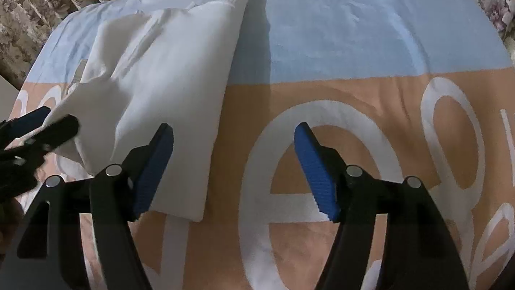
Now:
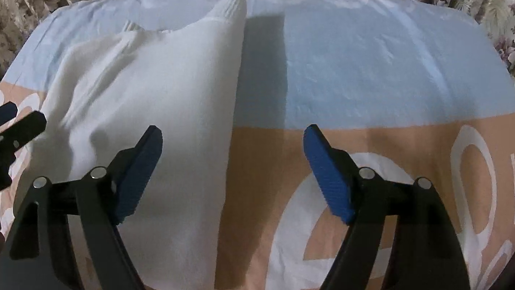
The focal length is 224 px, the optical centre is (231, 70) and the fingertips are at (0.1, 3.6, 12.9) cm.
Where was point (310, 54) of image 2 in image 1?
[279, 25]
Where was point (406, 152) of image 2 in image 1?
[371, 103]
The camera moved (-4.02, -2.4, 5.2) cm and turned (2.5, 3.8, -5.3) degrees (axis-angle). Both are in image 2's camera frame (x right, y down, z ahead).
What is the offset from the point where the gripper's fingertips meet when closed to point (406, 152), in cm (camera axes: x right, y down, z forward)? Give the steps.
In image 1: (371, 103)
Lens distortion: too large to triangulate
Depth by eye ≈ 15.2 cm
Right of the camera ≈ 16.5 cm
Down from the camera ≈ 7.7 cm
From the fingertips = (right, down, depth) - fingertips = (16.5, 7.7, 15.2) - (0.1, 3.6, 12.9) = (16.4, 4.1, 2.3) cm
If I closed now, would that point be between the fingertips? no
